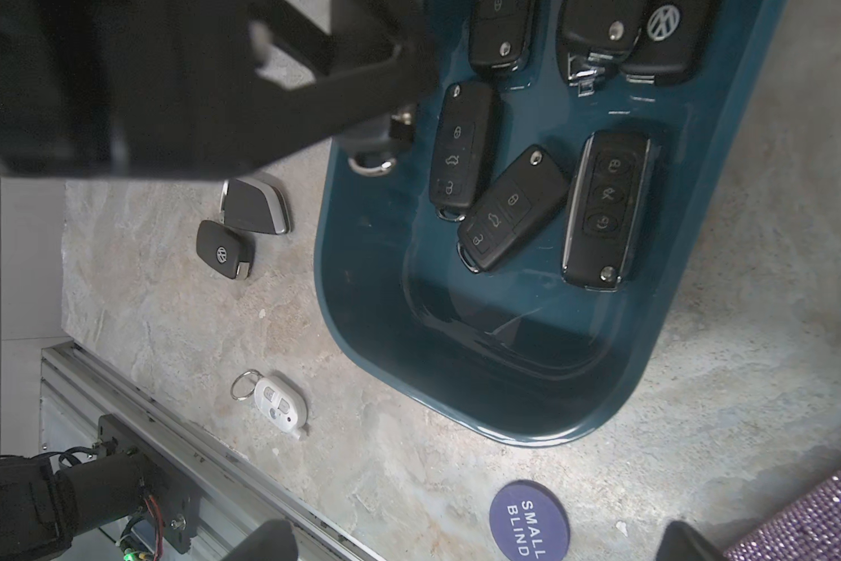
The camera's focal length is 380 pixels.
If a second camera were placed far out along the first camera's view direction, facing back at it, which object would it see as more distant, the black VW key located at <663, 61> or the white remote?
the black VW key
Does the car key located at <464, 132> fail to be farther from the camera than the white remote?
yes
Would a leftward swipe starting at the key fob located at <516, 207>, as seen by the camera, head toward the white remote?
yes
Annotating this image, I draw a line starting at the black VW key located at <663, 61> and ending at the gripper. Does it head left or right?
left
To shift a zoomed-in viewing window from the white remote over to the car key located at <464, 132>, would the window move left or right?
right
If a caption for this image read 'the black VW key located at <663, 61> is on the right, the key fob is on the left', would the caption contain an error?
no
